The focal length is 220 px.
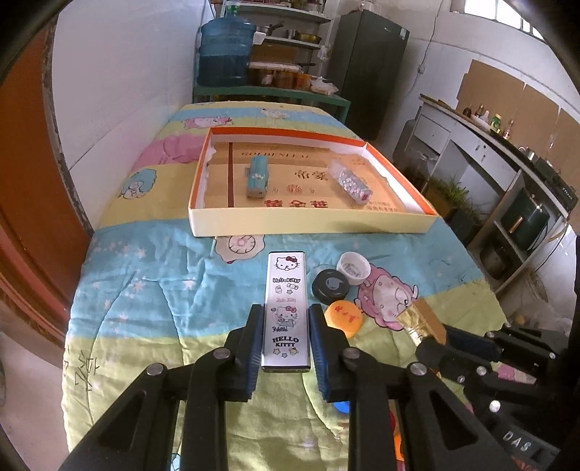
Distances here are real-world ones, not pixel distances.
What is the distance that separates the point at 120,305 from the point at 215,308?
81 millimetres

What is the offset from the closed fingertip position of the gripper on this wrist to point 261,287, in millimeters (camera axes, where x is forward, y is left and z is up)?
(45, 20, 8)

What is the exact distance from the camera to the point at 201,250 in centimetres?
18.7

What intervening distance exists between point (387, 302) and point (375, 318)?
0.024m

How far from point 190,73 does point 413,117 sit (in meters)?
2.025

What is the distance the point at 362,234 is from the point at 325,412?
182 millimetres

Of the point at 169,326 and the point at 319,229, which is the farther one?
the point at 319,229

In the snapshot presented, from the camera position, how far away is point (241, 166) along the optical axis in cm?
28.5

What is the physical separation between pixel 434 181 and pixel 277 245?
1442 millimetres

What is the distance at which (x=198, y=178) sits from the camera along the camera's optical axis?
0.215m

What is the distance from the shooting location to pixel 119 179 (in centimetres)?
23.2

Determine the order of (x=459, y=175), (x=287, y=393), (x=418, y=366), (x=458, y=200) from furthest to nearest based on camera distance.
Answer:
(x=459, y=175) > (x=458, y=200) > (x=287, y=393) > (x=418, y=366)

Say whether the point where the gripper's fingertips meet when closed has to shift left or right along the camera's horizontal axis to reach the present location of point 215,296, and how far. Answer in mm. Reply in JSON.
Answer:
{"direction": "left", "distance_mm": 54}

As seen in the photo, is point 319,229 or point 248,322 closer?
point 248,322

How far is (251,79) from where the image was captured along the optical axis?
2.812 feet

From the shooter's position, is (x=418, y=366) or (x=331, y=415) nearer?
(x=418, y=366)

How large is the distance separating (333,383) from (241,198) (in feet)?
0.709

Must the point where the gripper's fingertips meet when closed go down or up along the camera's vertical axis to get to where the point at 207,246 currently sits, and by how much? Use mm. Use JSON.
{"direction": "up", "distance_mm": 41}

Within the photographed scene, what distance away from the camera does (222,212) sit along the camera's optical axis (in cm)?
18.0

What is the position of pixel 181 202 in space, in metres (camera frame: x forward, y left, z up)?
(0.225, 0.118, 0.057)

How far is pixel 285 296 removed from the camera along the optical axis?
0.127 meters

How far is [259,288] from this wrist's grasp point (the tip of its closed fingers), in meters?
0.049

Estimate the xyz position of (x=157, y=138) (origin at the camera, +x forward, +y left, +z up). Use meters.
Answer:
(0.347, 0.258, 0.230)

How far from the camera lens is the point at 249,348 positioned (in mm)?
84

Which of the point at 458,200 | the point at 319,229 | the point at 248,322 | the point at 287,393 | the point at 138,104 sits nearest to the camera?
the point at 248,322

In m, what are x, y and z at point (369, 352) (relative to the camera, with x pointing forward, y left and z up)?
(0.151, -0.063, -0.076)

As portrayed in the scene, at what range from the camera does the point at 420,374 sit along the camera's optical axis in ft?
0.200
